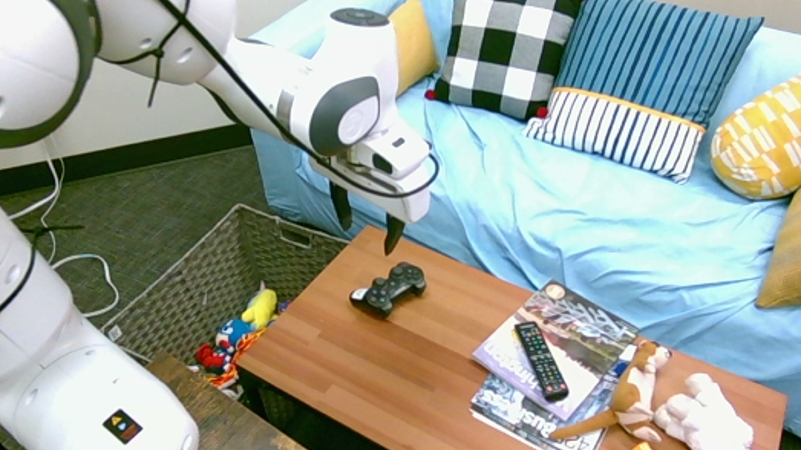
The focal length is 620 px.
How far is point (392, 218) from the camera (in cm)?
89.2
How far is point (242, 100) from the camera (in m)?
0.71
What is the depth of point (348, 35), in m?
0.70
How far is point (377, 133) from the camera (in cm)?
79.1
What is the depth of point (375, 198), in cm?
87.7
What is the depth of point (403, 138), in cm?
81.3
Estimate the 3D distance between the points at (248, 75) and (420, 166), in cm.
24.5
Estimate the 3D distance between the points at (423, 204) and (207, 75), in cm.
40.8
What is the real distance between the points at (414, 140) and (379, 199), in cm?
10.3
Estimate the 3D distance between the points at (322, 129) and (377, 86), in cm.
9.1
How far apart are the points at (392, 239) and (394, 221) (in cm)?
4.2
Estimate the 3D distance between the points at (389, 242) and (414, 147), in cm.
17.3
